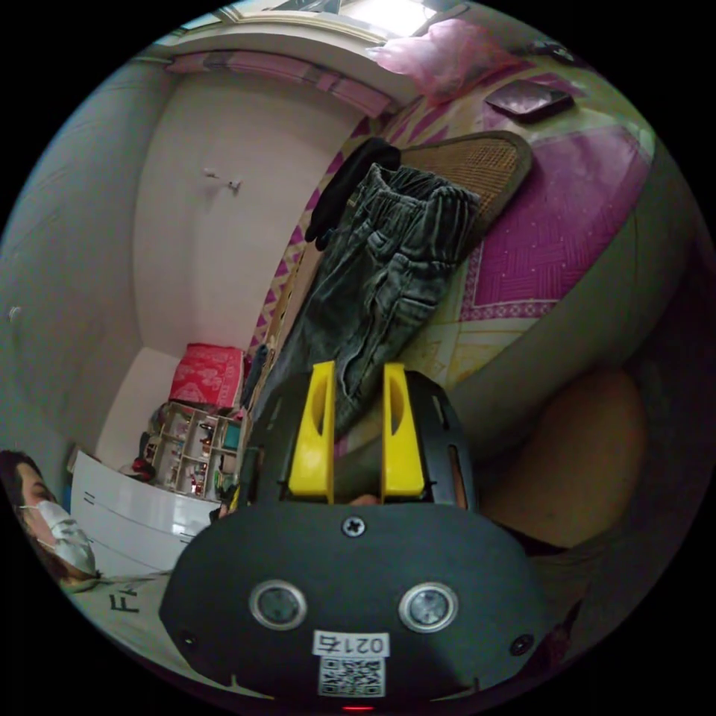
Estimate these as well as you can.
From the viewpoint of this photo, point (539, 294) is 14.6 cm away.
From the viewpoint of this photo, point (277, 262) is 277.6 cm away.
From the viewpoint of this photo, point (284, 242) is 255.1 cm away.
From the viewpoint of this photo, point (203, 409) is 342.1 cm away.
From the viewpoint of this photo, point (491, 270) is 19.5 cm away.
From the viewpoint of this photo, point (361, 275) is 37.7 cm away.
